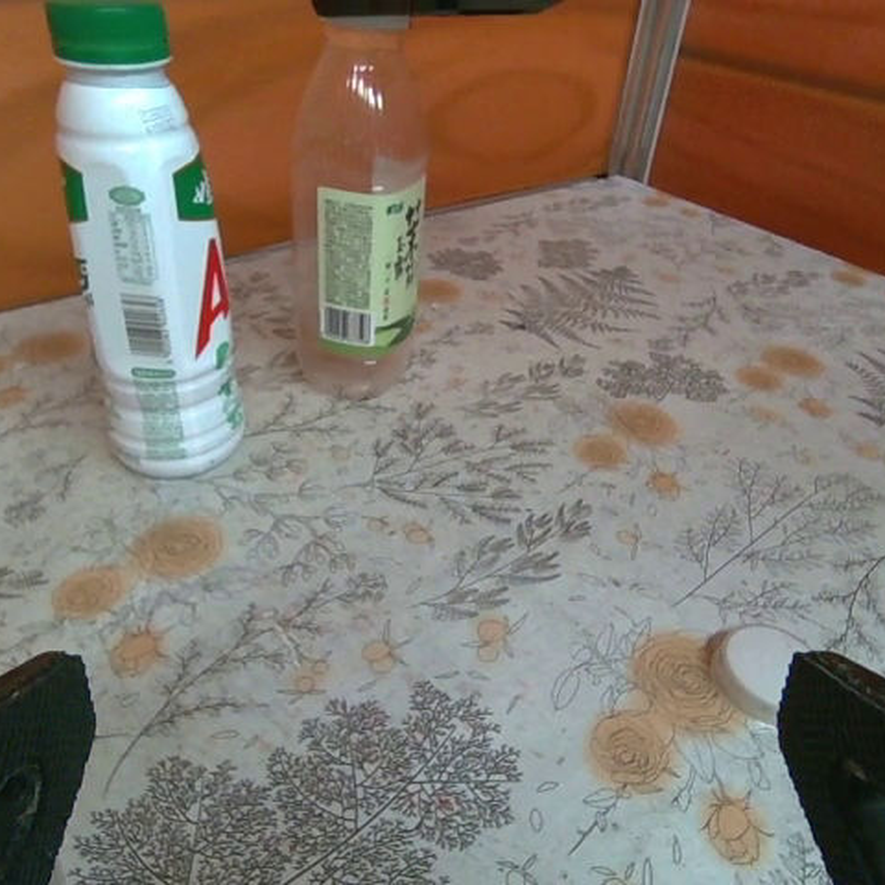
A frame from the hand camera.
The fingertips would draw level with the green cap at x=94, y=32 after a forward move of 20.7 cm.
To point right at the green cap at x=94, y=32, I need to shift 11.5 cm to the left and 8.9 cm up.
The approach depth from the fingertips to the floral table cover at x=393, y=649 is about 14.6 cm.
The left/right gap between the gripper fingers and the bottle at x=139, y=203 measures 11.1 cm to the left.
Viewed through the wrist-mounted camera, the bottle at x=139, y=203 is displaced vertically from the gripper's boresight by 3.2 cm up.
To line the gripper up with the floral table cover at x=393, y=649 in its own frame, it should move 1.4 cm to the left and 12.7 cm down.
